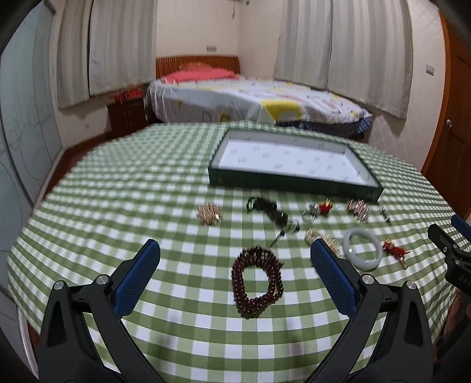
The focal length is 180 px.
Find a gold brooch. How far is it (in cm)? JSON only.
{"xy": [210, 214], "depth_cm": 24.9}
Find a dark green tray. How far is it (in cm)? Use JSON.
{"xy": [294, 184], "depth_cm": 28.4}
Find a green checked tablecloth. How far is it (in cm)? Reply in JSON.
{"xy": [118, 191], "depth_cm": 28.4}
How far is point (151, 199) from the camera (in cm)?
27.3
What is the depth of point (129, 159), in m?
0.386
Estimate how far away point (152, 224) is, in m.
0.231
